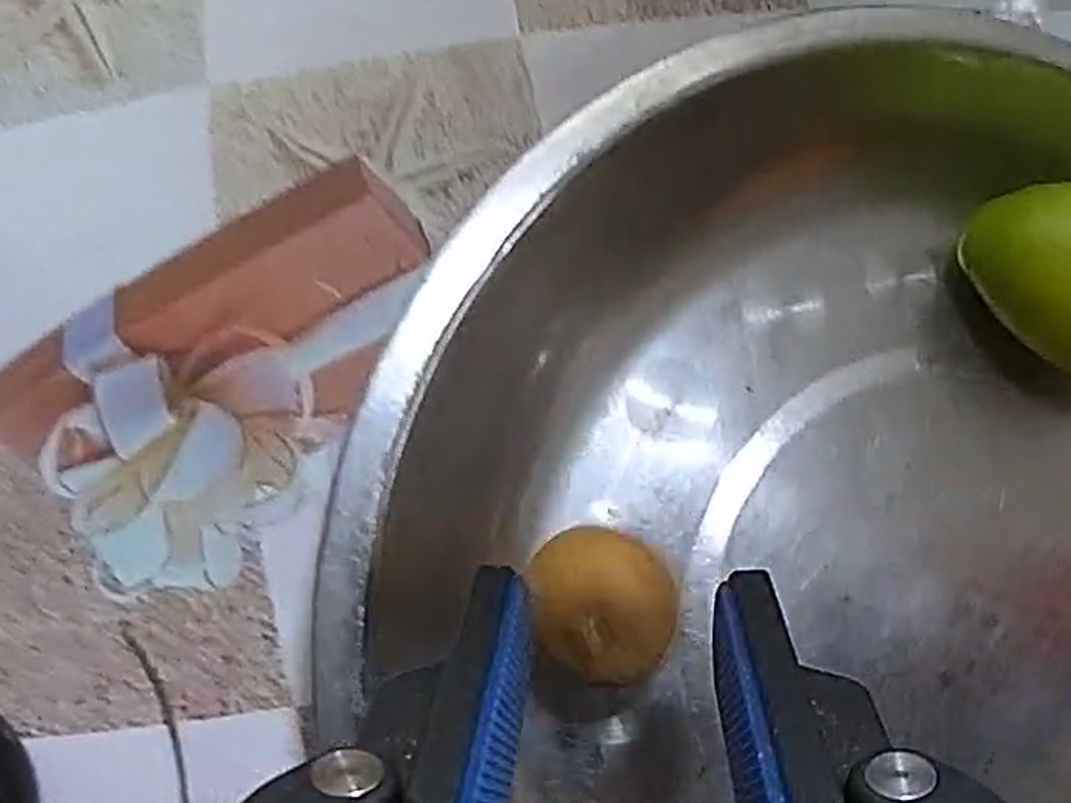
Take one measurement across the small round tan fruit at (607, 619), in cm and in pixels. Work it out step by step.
Actual size ≈ 2.6 cm
Opposite edges: (590, 525), (621, 688)
Size in the image = √((621 - 590)² + (688 - 525)²) = 166 px
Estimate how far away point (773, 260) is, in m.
0.185
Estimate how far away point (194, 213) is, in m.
0.171
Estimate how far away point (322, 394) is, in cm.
16.7
